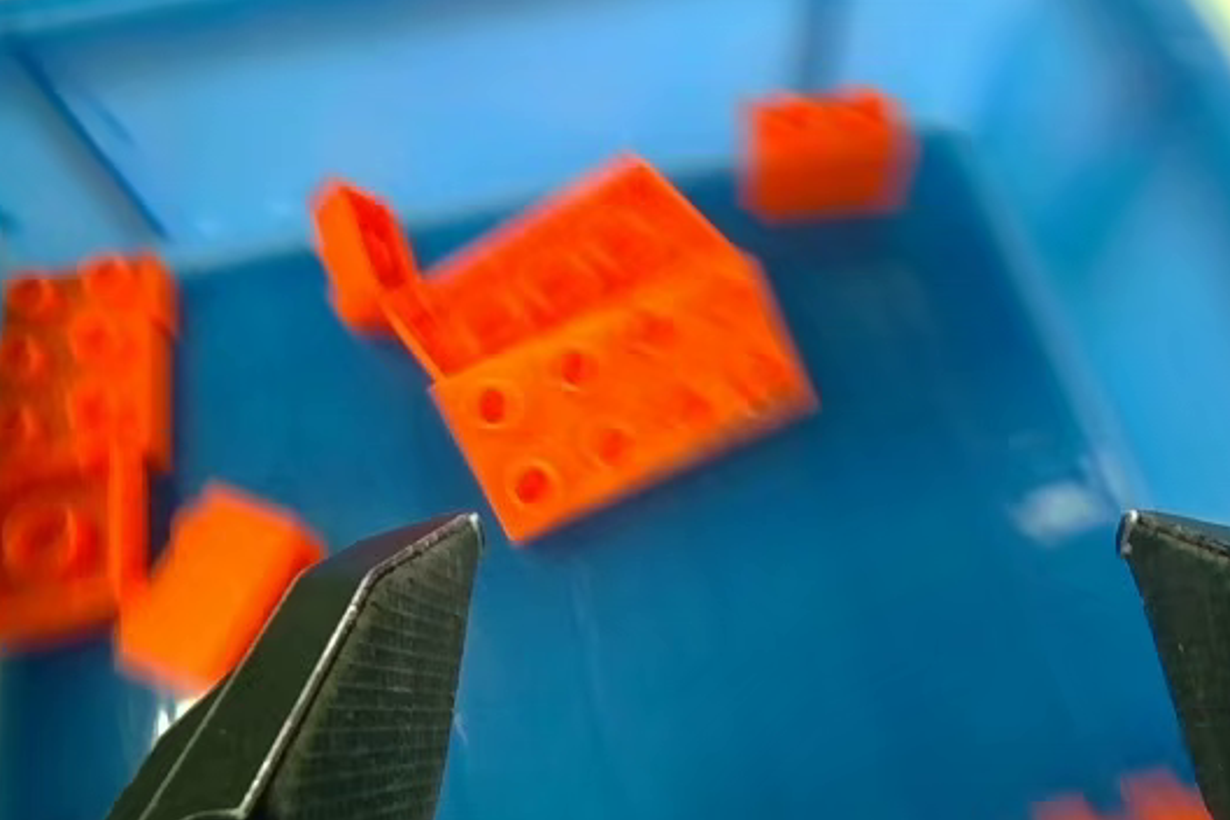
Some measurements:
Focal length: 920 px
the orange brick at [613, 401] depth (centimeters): 16
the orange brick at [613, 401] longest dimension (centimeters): 6
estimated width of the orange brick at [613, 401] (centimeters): 3
